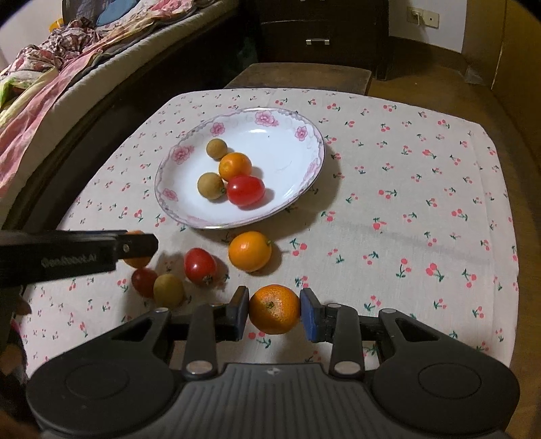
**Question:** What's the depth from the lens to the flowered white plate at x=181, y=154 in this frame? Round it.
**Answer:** roughly 0.29 metres

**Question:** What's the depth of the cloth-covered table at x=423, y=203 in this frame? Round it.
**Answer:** roughly 0.22 metres

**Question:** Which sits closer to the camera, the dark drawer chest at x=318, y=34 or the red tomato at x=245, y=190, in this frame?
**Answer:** the red tomato

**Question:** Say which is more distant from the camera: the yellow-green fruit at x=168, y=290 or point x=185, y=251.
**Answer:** point x=185, y=251

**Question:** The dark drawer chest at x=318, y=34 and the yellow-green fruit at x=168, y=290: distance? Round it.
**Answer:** roughly 1.02 metres

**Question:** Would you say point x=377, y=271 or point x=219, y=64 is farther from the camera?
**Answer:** point x=219, y=64

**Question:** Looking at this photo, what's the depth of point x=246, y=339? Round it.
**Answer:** roughly 0.19 metres

